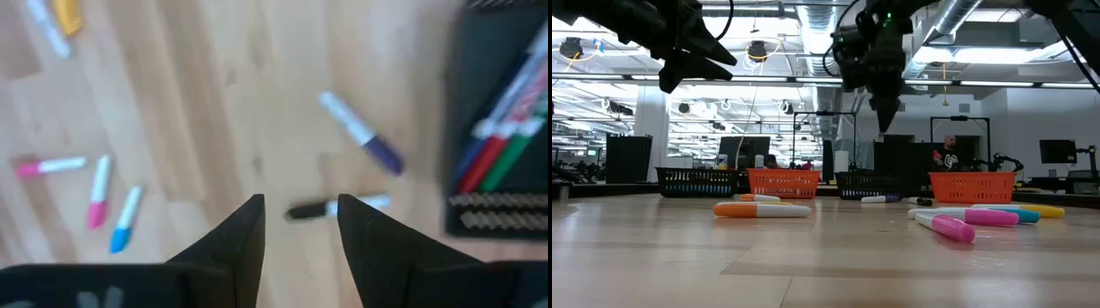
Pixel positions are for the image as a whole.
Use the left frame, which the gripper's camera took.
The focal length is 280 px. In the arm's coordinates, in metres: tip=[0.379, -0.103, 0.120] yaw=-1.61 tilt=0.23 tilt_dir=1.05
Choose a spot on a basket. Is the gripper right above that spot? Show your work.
Basket: pixel (490, 128)
Spot straight below the gripper: (319, 140)
Error right in the image ≈ 0.119 m
Error up in the image ≈ 0.015 m
Image right, in the arm's axes = (cos(yaw), sin(yaw)) = (cos(-1.61), sin(-1.61)) = (-0.039, -0.999)
Image up, in the arm's axes = (-sin(yaw), cos(yaw)) = (0.999, -0.039)
Move = error right × image right + error up × image up = 0.119 × (-0.039, -0.999) + 0.015 × (0.999, -0.039) = (0.010, -0.119) m
Target = tip + move = (0.379, -0.103) + (0.010, -0.119) = (0.389, -0.222) m
Distance to move = √(0.010² + (-0.119)²) = 0.119 m
Lined up (within 0.02 m)? 0.119 ≥ 0.02, so no
